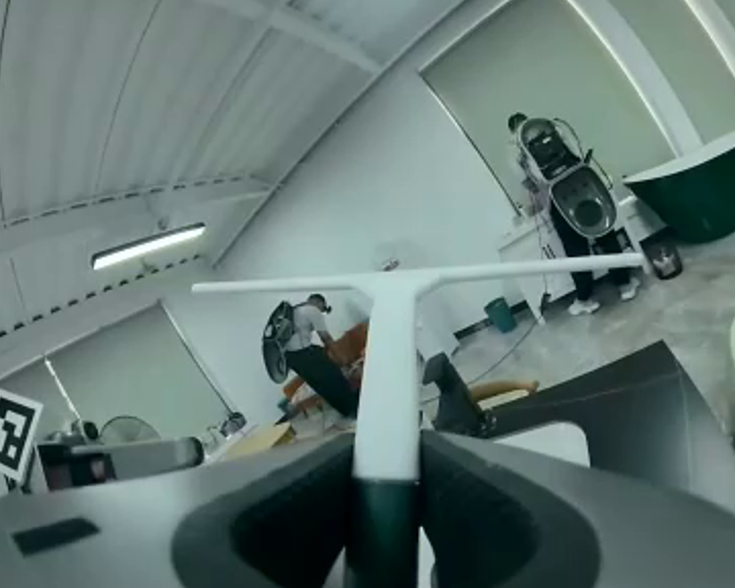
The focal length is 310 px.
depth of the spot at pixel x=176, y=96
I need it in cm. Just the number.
163.3
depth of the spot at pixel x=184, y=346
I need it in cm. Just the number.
397.3
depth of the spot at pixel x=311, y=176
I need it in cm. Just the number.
330.2
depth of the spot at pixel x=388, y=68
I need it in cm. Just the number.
257.5
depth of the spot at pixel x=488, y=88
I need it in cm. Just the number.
229.6
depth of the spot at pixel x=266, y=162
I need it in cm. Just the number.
318.2
